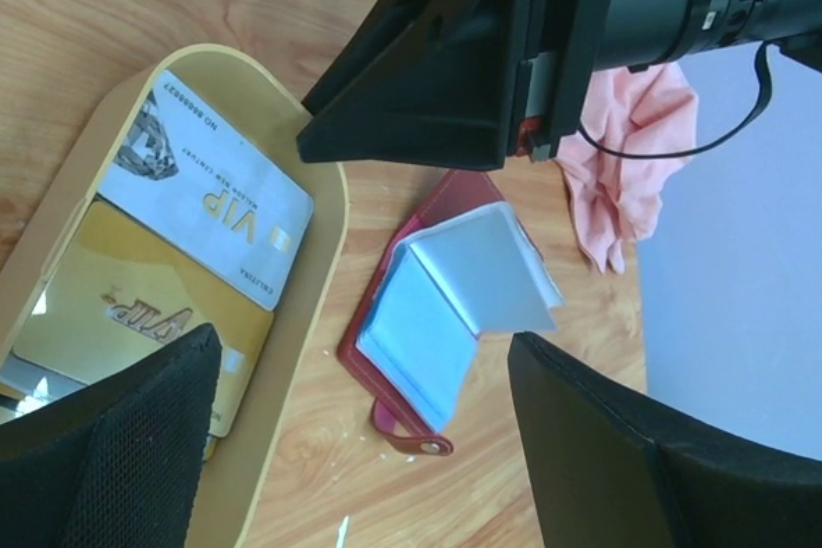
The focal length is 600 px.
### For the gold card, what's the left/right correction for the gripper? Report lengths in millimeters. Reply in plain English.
The side-to-side move that centers the gripper on the gold card is 80 mm left.

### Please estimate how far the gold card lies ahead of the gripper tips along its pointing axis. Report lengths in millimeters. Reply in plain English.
Measured along the approach axis, the fingertips are short of the gold card by 39 mm.

